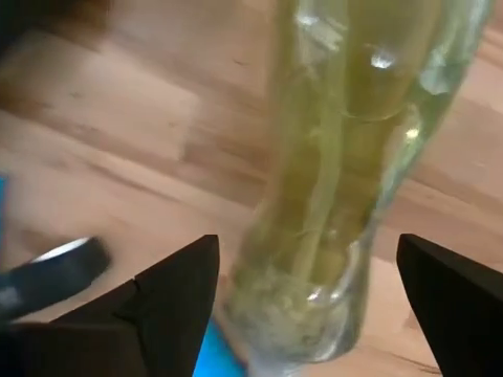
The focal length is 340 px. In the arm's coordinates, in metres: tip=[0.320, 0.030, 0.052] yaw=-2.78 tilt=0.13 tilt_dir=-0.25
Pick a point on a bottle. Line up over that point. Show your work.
Bottle: at (359, 157)
Going straight down, the gripper lands at: (317, 200)
Offset right in the picture ≈ 0.018 m
Offset up in the picture ≈ 0.020 m
Picture right, in the arm's axes = (cos(yaw), sin(yaw)) = (cos(-2.78), sin(-2.78)) = (-0.935, -0.354)
Picture up, in the arm's axes = (-sin(yaw), cos(yaw)) = (0.354, -0.935)
Move = offset right × picture right + offset up × picture up = 0.018 × (-0.935, -0.354) + 0.020 × (0.354, -0.935) = (-0.010, -0.025) m
Goal = tip + move = (0.320, 0.030) + (-0.010, -0.025) = (0.310, 0.005) m
Length of the move = √((-0.010)² + (-0.025)²) = 0.027 m
Lined up to begin with (within 0.02 m)? 0.027 ≥ 0.02, so no
